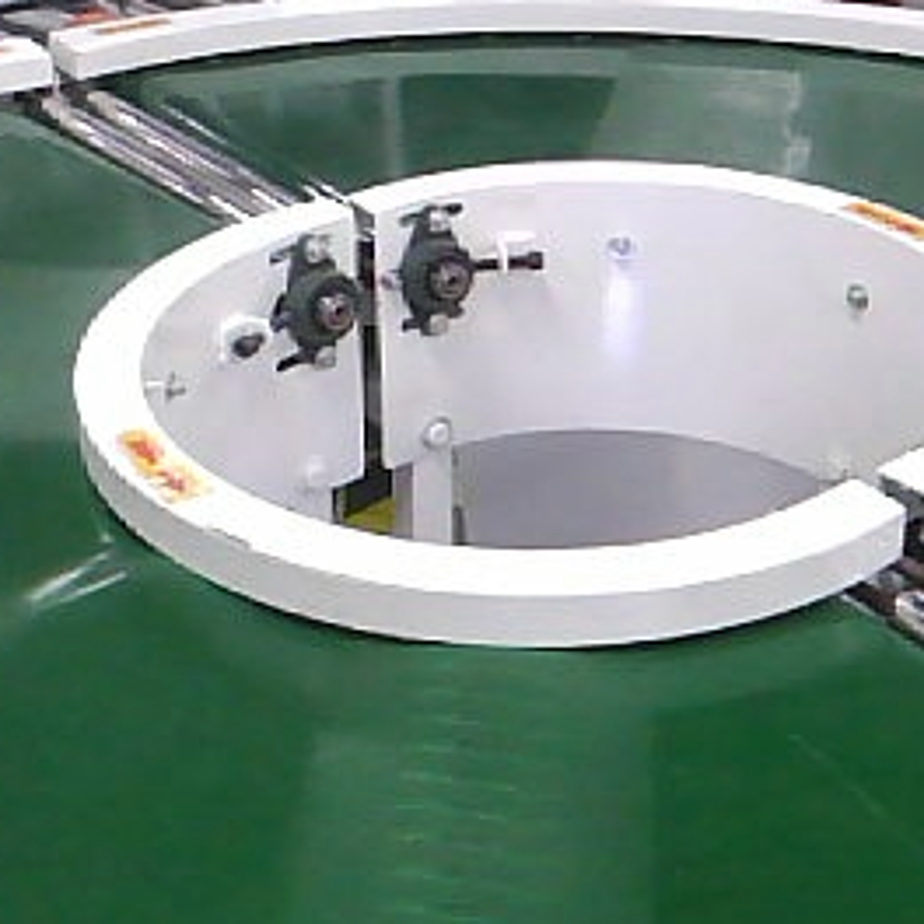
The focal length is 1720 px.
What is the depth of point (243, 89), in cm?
177.6
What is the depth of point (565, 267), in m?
1.40
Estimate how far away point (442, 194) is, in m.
1.35
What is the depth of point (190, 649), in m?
0.88
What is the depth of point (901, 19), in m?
1.78
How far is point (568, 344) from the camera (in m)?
1.42
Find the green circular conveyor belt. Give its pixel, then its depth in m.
(103, 866), 0.740 m
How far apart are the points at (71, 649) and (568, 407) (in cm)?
64.6
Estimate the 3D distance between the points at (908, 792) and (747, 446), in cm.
65.8
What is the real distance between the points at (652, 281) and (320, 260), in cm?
28.5
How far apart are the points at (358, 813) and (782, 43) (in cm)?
124.5
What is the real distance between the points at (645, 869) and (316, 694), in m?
0.19
